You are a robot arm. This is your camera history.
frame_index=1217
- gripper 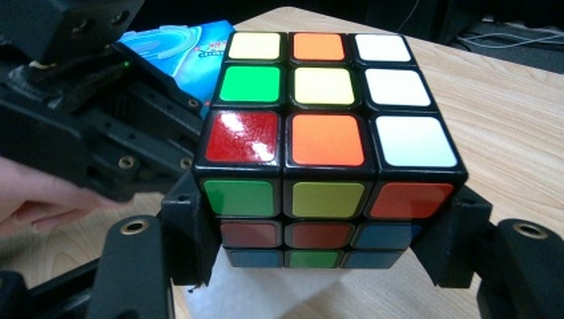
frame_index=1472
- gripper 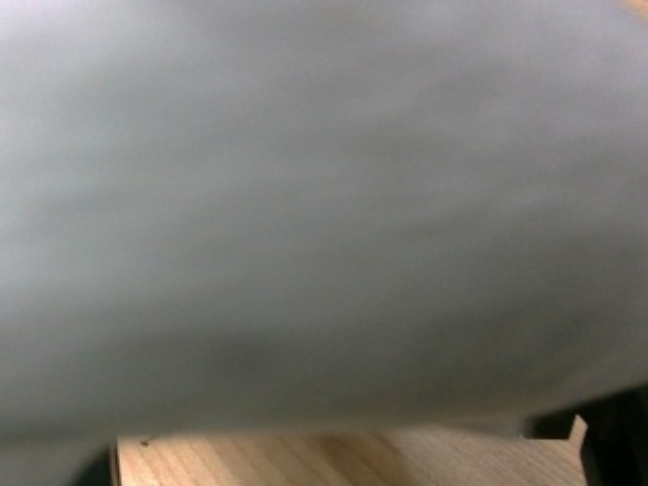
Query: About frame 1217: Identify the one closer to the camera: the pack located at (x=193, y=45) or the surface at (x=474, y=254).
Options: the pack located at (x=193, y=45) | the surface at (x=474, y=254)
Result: the surface at (x=474, y=254)
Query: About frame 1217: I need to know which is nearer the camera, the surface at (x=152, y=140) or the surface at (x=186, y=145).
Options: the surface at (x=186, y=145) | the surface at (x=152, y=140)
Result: the surface at (x=152, y=140)
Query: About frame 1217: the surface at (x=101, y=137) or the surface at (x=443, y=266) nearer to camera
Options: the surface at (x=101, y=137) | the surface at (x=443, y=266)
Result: the surface at (x=443, y=266)
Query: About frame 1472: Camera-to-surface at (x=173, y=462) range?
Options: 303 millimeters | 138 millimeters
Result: 138 millimeters
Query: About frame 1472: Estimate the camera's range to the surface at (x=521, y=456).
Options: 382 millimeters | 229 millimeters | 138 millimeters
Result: 138 millimeters
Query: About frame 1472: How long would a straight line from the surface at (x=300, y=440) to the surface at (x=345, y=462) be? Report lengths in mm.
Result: 15 millimeters
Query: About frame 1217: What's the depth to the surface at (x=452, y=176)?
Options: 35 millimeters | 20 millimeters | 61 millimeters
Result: 61 millimeters
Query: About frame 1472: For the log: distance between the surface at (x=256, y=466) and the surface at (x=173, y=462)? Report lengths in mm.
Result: 27 millimeters
